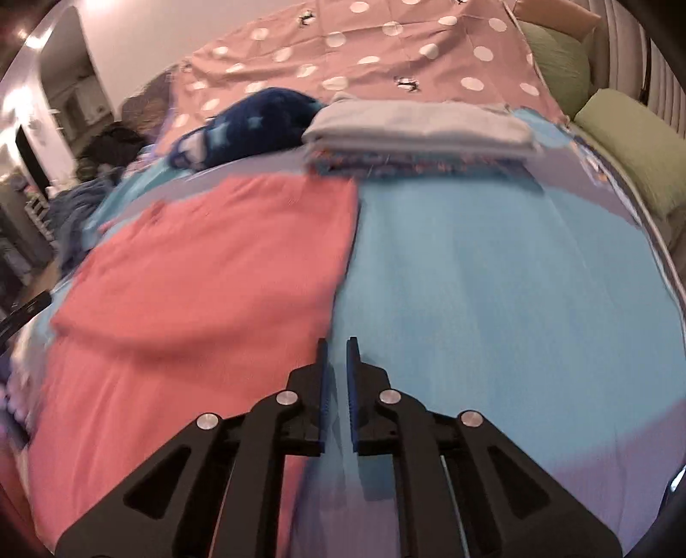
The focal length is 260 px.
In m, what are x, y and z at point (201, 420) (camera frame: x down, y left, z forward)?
(0.042, 0.041, 0.062)

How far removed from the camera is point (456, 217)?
0.571 ft

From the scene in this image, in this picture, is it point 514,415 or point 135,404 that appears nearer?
point 514,415

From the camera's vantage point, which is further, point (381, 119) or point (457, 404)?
point (381, 119)

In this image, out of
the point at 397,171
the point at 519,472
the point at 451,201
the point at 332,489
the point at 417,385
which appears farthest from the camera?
the point at 397,171

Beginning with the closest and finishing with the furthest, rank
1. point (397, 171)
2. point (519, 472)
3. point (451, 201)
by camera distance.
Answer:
point (519, 472) < point (451, 201) < point (397, 171)

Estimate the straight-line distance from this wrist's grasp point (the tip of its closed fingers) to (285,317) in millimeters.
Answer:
36

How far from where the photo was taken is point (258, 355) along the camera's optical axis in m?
0.130

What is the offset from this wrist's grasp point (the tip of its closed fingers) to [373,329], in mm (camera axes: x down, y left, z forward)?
(-11, -16, 3)

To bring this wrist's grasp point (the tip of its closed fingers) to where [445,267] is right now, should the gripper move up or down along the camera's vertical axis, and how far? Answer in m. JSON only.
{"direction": "up", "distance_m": 0.044}

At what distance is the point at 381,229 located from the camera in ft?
0.579

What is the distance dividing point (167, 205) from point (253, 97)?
19.7 cm

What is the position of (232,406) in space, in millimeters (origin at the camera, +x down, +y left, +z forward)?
(64, 54, 114)

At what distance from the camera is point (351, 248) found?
0.555 feet

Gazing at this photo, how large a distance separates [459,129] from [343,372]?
21.9 cm

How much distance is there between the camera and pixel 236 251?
0.617 feet

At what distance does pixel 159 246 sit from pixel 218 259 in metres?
0.104

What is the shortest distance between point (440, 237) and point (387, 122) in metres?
0.119

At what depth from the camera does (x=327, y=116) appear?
8.49 inches

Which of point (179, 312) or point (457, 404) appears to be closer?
point (457, 404)

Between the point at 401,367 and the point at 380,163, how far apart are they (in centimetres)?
16.9

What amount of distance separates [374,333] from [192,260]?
0.523 ft

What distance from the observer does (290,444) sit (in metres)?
0.063

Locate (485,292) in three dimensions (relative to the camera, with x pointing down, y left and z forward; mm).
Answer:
(8, -83, 134)

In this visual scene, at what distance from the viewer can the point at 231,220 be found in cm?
21.5

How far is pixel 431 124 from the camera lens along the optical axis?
0.198 m

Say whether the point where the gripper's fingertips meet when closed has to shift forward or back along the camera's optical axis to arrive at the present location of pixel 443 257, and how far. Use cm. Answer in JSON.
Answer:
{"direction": "forward", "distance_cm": 2.4}
